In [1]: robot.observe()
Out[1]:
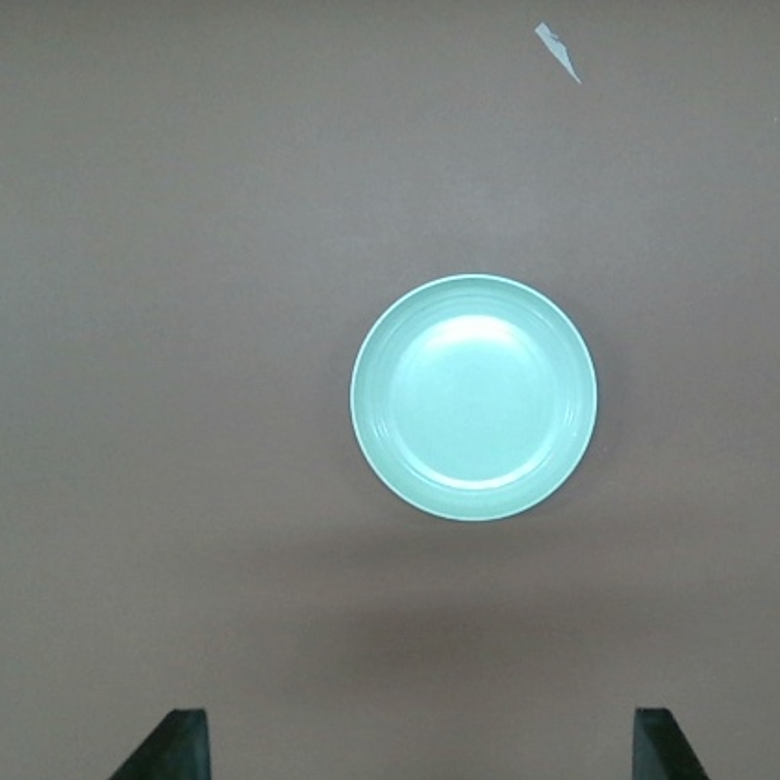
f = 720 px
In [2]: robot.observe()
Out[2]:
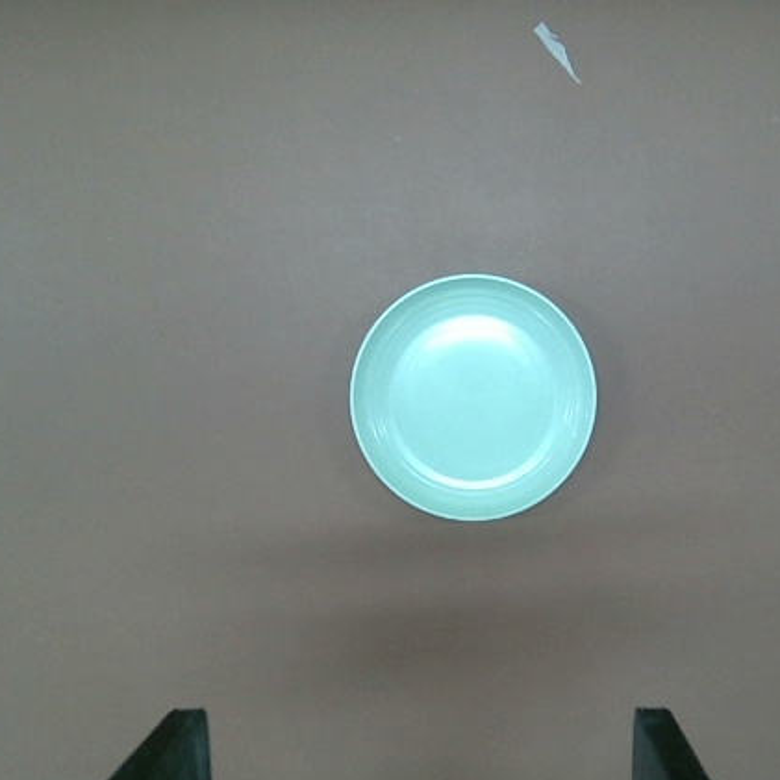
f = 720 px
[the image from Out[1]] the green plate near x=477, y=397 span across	197 mm
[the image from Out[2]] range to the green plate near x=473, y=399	597 mm
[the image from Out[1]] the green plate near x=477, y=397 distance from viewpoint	596 mm
